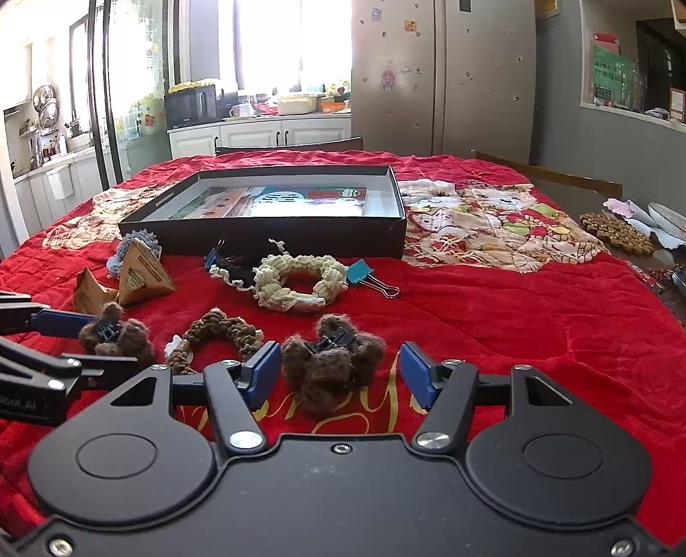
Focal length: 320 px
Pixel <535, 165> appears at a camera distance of 54 inches.
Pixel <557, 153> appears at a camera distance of 45 inches.
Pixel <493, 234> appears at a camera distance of 14 inches.
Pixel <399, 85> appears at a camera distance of 51 inches.
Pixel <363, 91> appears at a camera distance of 52 inches.
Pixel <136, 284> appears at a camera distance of 9 inches.
